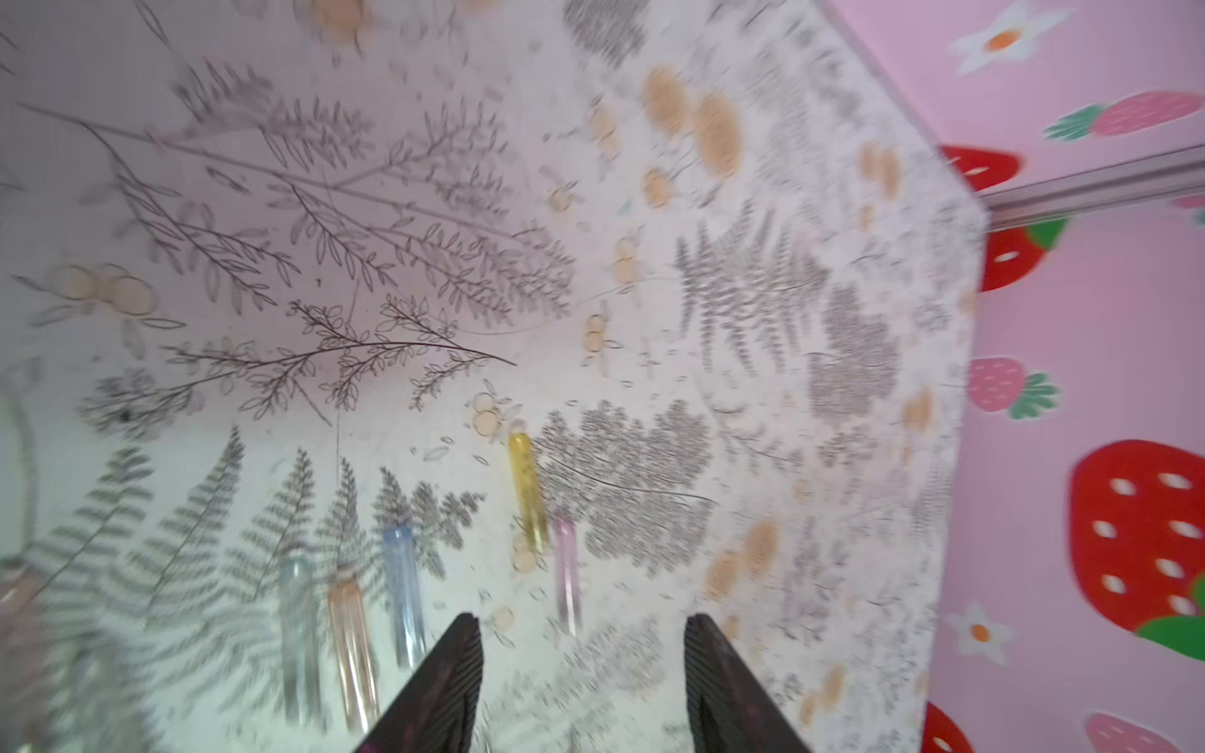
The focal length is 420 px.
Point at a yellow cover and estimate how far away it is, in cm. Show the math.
Location: (527, 488)
Edge pixels: (517, 431), (540, 553)
Span in the image = sqrt((540 - 517)^2 + (553 - 431)^2) = 124 px
True span: about 5.1 cm
Depth = focal length * true span / span in the image = 420 * 5.1 / 124 = 17.3 cm
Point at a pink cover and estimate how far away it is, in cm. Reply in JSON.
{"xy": [568, 573], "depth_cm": 19.1}
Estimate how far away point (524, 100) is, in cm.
16.5
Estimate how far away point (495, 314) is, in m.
0.164
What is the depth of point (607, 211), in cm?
18.9
